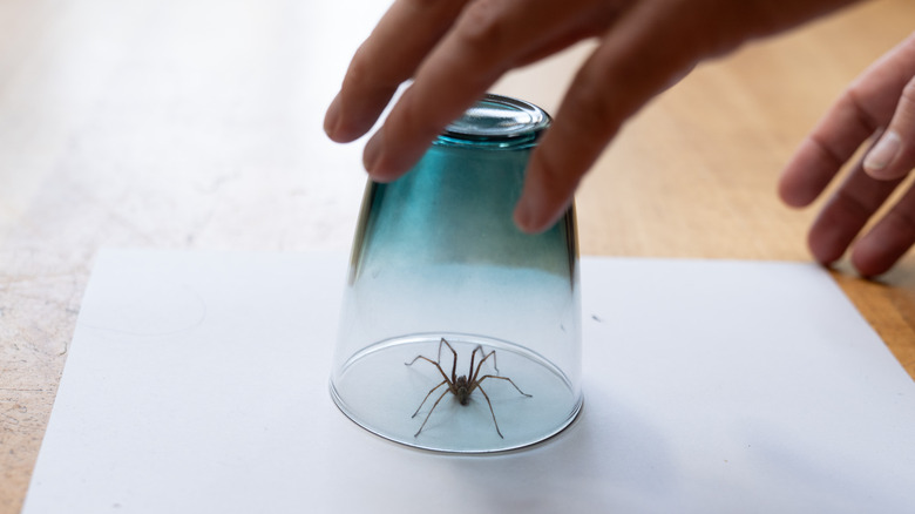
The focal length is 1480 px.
- distance from camera to the brown spider at x=462, y=381? (in millimetres)
- 492 mm
- For a two-finger grasp, how wide is the brown spider at x=462, y=381? (in millimetres)
- 38 mm
- In this picture, how far from the camera is the upside-down glass at x=461, y=299? (in millimetres)
- 493 mm
- Do you know how wide the upside-down glass at x=461, y=299 is? (in millimetres)
- 76 mm
- Give me the longest visible dimension of the upside-down glass at x=461, y=299. (in millimetres)
- 116 mm
